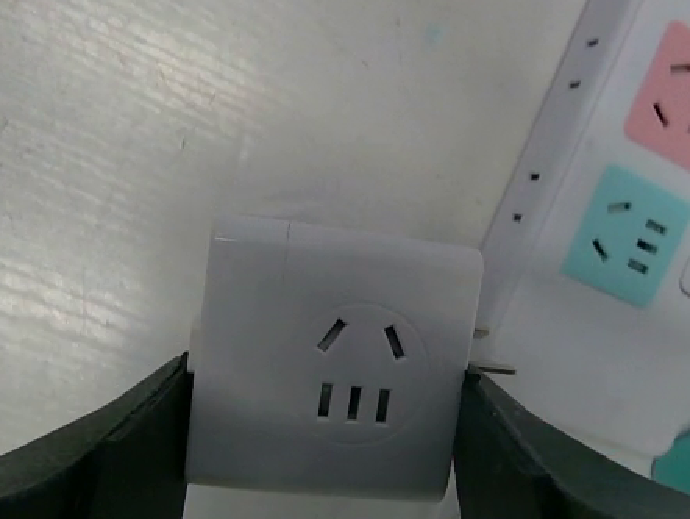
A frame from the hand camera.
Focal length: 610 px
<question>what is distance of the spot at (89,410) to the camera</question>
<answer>Around 0.184 m.</answer>
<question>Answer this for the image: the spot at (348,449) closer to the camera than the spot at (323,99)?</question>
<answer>yes</answer>
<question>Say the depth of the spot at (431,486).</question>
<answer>0.133 m, roughly.</answer>
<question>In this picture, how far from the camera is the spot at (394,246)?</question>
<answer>Somewhere near 0.130 m.</answer>
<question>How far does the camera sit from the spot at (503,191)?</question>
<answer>It's roughly 0.200 m from the lens.</answer>
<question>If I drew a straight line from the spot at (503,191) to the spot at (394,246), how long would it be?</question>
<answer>Somewhere around 0.084 m.</answer>
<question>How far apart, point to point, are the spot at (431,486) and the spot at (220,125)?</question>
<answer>Best guess: 0.115 m.</answer>
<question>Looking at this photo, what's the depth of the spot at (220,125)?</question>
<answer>Roughly 0.181 m from the viewpoint.</answer>
